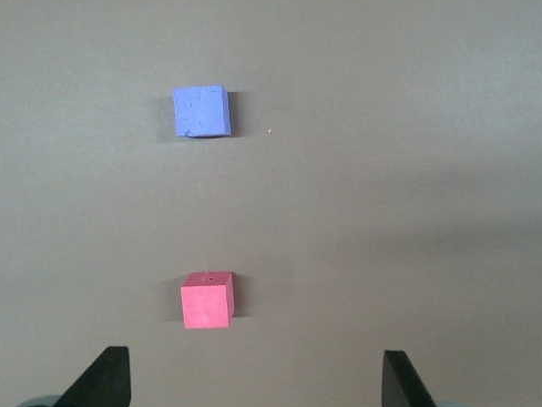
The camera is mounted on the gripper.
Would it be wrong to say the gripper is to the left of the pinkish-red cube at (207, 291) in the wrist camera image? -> yes
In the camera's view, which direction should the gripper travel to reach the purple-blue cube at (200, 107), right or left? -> left
